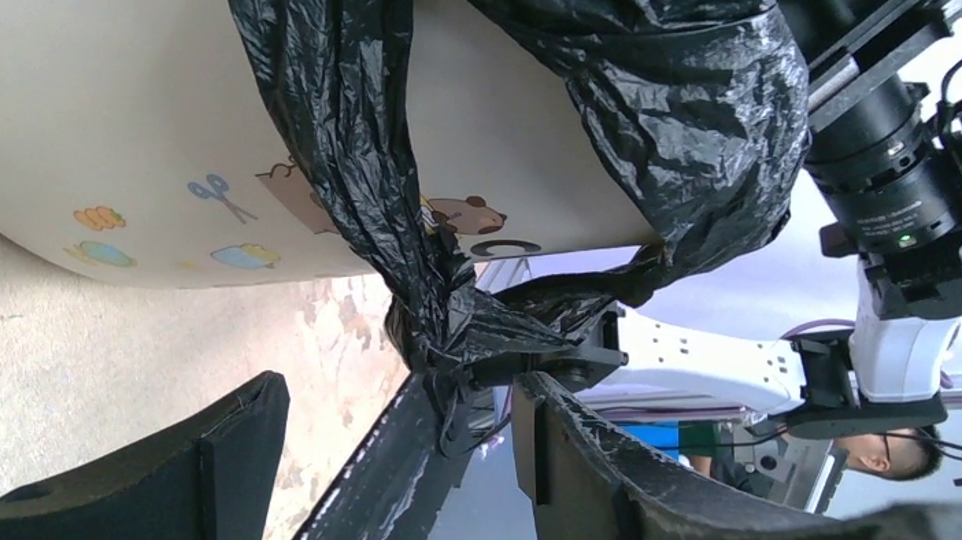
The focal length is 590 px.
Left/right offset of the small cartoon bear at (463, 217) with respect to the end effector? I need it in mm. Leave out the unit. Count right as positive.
15
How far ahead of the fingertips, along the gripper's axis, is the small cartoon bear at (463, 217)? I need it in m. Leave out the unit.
0.035
